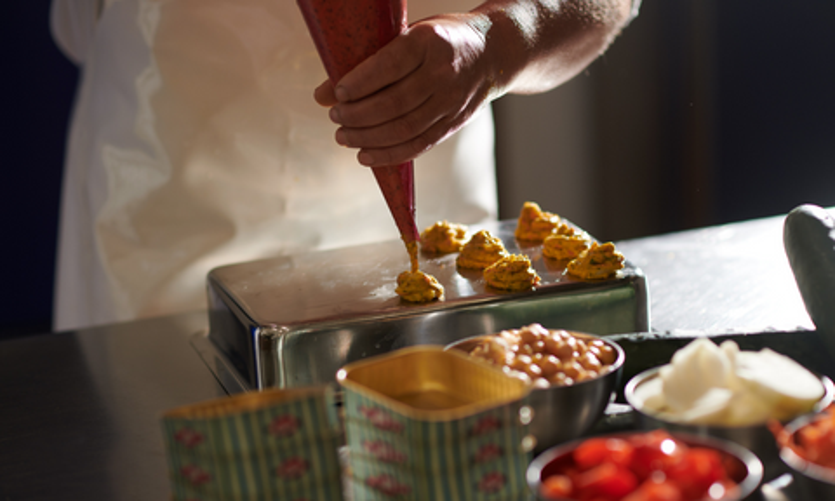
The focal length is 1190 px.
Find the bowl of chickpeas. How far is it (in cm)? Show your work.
Position in the image: (555, 374)
Edges: (467, 338), (607, 404)
Apparent size = √((607 − 467)² + (404 − 338)²) = 155 px
True size ≈ 9.6 cm
Depth = focal length × true size / apparent size = 1190 × 9.6 / 155 = 73.7 cm
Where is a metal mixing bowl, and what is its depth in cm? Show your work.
Position in the image: (564, 399)
Edges: (447, 348), (604, 407)
Apparent size = √((604 − 447)² + (407 − 348)²) = 168 px
True size ≈ 10.1 cm
Depth = focal length × true size / apparent size = 1190 × 10.1 / 168 = 71.5 cm
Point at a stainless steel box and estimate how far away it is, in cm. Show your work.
Position in the image: (373, 319)
Edges: (195, 340), (644, 287)
Apparent size = √((644 − 195)² + (340 − 287)²) = 452 px
True size ≈ 36.2 cm
Depth = focal length × true size / apparent size = 1190 × 36.2 / 452 = 95.3 cm
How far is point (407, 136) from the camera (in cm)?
94.3
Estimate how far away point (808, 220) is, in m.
0.838
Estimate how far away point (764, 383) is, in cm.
66.8
